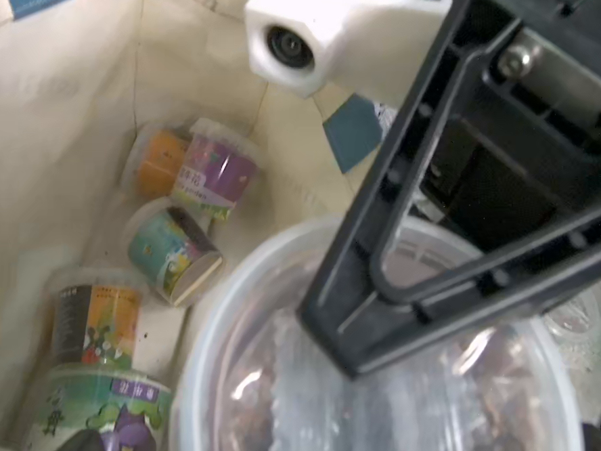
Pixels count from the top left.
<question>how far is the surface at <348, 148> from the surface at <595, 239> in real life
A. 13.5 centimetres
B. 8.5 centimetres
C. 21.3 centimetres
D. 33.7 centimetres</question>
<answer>C</answer>
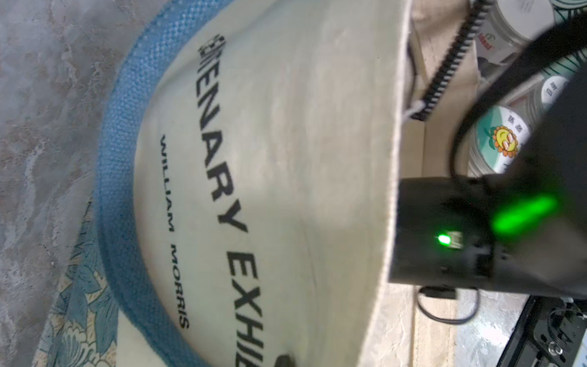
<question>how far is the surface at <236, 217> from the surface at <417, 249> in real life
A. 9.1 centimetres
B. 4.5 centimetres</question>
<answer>A</answer>
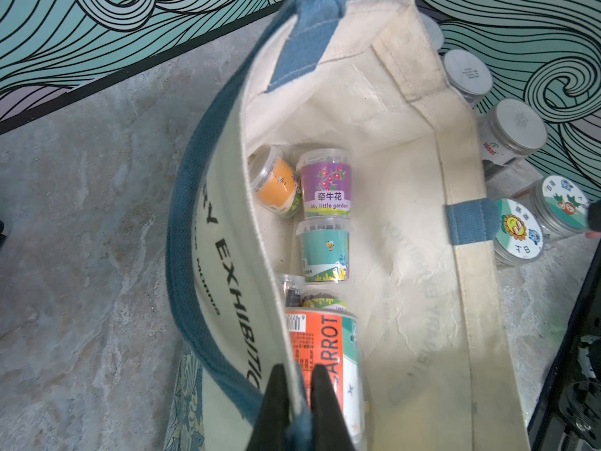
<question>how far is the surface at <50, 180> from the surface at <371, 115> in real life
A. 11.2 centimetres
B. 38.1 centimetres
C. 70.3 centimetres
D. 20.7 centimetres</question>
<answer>B</answer>
